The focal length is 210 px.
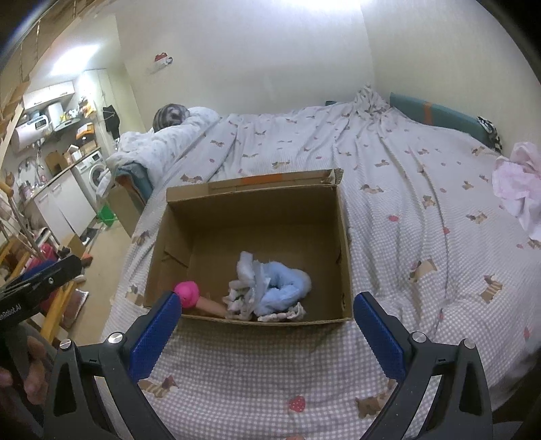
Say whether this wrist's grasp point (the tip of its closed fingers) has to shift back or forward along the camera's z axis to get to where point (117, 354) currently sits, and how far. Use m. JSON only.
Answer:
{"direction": "back", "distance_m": 0.079}

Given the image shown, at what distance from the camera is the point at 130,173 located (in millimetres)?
535

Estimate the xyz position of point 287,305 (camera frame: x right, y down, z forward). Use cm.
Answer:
(2.5, 9.2, 26.2)

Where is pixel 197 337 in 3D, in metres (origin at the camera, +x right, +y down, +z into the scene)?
(-0.109, 0.159, 0.280)

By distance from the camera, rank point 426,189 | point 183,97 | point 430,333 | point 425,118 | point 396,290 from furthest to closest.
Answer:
point 183,97
point 425,118
point 426,189
point 396,290
point 430,333

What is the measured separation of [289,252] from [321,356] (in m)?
0.181

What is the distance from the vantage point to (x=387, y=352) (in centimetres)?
6.4

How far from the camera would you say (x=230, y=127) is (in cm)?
101.4

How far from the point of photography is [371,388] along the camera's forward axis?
7.00 inches

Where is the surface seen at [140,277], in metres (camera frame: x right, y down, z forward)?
(-0.295, 0.097, 0.408)

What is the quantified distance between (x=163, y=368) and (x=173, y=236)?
0.228m

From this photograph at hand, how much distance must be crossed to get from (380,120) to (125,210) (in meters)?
1.529

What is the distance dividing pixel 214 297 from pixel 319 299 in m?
0.175

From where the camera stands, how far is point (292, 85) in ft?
4.436

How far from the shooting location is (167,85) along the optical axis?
4.088 feet

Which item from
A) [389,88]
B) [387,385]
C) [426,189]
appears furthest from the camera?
[389,88]

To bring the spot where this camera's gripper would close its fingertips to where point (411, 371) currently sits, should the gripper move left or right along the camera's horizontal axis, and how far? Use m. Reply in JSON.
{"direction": "right", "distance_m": 0.045}

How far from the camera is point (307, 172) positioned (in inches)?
17.86

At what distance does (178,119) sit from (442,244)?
1.269 meters

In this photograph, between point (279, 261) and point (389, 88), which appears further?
point (389, 88)

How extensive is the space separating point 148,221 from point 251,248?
391mm

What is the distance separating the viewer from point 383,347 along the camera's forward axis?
2.66 inches

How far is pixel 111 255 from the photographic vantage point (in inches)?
55.63

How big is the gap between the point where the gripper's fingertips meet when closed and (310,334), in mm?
171

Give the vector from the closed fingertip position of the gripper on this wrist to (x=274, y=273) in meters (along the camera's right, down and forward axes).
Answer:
(0.006, 0.018, 0.160)

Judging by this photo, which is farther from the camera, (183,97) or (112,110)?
(112,110)
